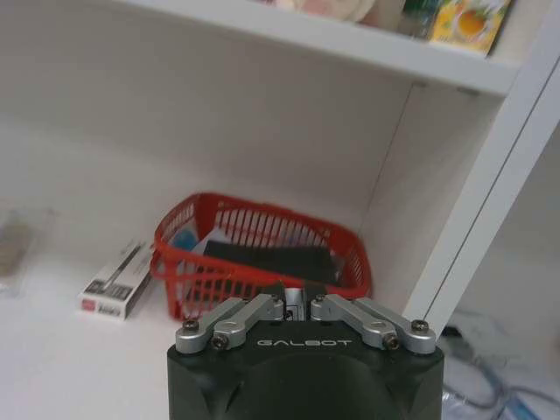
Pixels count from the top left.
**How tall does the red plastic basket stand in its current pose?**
About 116 millimetres.

